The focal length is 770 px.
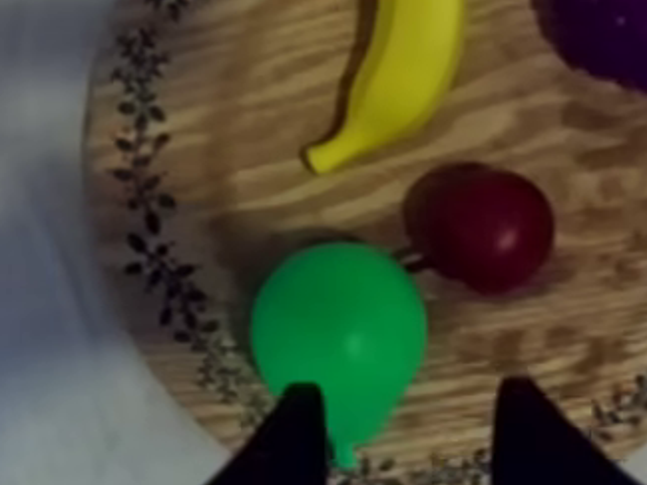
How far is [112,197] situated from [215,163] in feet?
0.150

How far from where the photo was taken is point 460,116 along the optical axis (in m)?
0.332

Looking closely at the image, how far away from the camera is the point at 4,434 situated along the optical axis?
1.063ft

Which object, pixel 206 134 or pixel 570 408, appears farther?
pixel 570 408

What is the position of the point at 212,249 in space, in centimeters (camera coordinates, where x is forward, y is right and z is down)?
(32.4, -4.7, 0.3)

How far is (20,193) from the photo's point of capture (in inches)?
12.30

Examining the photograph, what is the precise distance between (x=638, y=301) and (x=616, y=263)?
0.074ft

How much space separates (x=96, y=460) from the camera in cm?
33.1

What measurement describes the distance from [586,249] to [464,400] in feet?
0.298

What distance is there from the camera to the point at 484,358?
1.140 ft

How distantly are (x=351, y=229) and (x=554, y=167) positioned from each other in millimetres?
97

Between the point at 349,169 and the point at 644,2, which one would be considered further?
the point at 349,169

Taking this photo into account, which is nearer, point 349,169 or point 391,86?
point 391,86

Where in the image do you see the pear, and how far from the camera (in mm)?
[337, 324], 285 mm

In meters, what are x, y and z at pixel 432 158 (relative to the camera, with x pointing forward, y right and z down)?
(0.333, 0.047, -0.037)

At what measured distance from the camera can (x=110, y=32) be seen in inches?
11.78

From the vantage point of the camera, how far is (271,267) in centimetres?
33.1

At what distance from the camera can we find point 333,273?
28.8 centimetres
